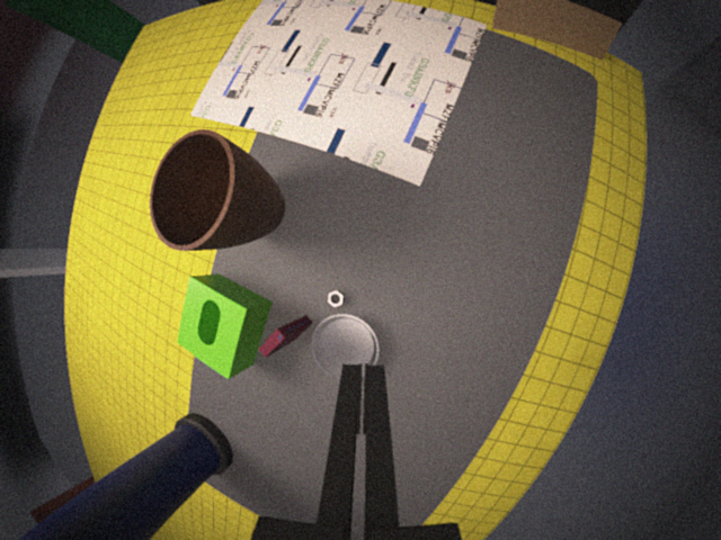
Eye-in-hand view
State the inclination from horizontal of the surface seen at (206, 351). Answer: roughly 1 deg
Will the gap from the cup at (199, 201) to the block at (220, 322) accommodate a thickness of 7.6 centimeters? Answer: no
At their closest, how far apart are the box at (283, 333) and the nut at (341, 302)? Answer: roughly 2.6 centimeters
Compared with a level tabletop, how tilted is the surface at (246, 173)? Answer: roughly 88 deg
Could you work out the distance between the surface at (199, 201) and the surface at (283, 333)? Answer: roughly 13.7 centimeters
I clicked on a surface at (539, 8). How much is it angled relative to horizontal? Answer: roughly 78 deg
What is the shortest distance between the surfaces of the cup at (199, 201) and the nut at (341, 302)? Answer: roughly 7.5 centimeters
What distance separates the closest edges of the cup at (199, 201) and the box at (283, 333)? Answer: roughly 7.0 centimeters
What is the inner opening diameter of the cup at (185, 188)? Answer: roughly 7.8 centimeters
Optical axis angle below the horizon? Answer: roughly 78 deg
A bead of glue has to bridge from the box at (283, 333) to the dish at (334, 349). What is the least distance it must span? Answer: roughly 0.7 centimeters
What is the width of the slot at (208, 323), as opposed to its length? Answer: roughly 2.3 centimeters
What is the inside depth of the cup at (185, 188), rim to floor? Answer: roughly 9.9 centimeters
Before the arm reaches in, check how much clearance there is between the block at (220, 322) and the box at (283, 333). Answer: roughly 2.6 centimeters
